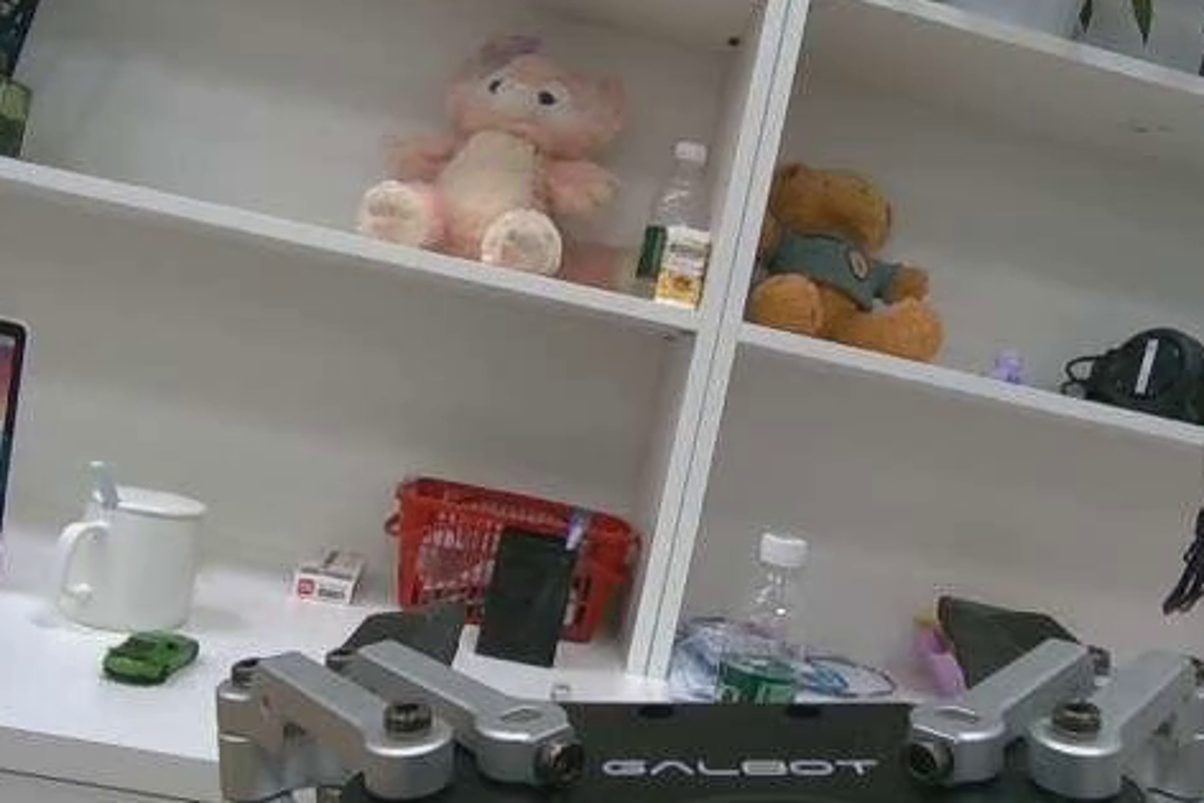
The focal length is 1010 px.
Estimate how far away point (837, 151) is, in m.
1.203
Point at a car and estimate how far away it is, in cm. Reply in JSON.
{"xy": [151, 658], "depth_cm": 66.4}
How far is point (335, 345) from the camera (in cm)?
113.6
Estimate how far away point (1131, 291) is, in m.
1.251
